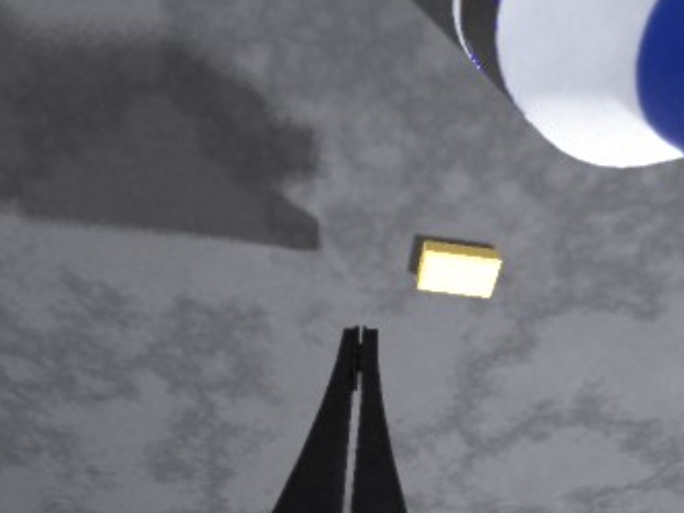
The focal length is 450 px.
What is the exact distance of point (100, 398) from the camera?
264 millimetres

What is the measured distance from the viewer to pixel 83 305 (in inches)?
9.03

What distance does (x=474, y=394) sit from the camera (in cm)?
23.9

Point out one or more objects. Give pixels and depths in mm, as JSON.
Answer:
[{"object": "block", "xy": [457, 269], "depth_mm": 185}]

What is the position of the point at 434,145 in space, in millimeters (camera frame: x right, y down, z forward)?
(36, -43, 170)

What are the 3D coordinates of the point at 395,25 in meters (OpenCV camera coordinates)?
(0.019, -0.078, 0.150)

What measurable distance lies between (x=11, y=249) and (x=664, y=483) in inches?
15.02

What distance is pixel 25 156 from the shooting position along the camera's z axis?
0.626 feet

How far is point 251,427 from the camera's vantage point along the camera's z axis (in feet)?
0.879

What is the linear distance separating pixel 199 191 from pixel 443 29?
0.112 metres

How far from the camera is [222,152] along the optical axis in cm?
18.1

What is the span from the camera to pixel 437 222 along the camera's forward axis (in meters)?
0.187

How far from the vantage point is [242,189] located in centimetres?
18.9
